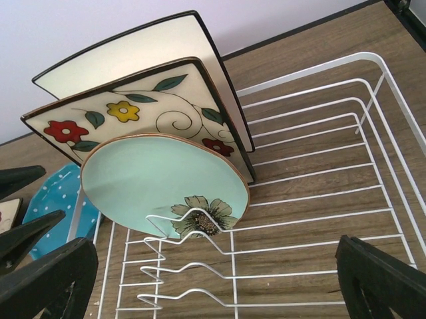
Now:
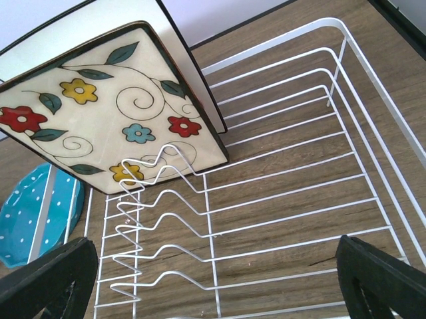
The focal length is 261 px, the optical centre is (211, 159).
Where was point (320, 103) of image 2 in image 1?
[349, 130]
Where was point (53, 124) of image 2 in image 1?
[93, 137]
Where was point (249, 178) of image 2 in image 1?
[273, 200]
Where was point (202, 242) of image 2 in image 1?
[222, 257]
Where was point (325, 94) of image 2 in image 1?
[354, 122]
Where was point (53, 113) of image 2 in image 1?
[95, 128]
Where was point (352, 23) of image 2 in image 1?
[387, 50]
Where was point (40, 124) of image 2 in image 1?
[81, 136]
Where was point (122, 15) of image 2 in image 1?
[170, 42]
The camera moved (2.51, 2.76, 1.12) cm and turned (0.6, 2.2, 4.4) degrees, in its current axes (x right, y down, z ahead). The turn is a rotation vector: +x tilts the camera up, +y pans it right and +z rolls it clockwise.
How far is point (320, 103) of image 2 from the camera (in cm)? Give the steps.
Same point in image 1: (349, 130)
Lens distortion: small
Without the rotation = (349, 130) rotated by (-0.6, -2.2, -4.4) degrees = (334, 123)
Parallax in y = 123 − 103 = 20 px
Pixels from centre = 123 − 159 = -36 px
Depth = (focal length × move down − pixels from centre × move ahead) / parallax = (261 × 2.76 − (-36) × 1.12) / 20 = (720.36 − (-40.32)) / 20 = 760.68 / 20 = 38.0 cm
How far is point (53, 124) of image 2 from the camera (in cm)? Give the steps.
Same point in image 1: (93, 137)
Lens distortion: small
Without the rotation = (93, 137) rotated by (-0.6, -2.2, -4.4) degrees = (80, 149)
Parallax in x = 80 − 53 = 27 px
Pixels from centre = 80 − 211 = -131 px
Depth = (focal length × move right − pixels from centre × move ahead) / parallax = (261 × 2.51 − (-131) × 1.12) / 27 = (655.11 − (-146.72)) / 27 = 801.83 / 27 = 29.7 cm
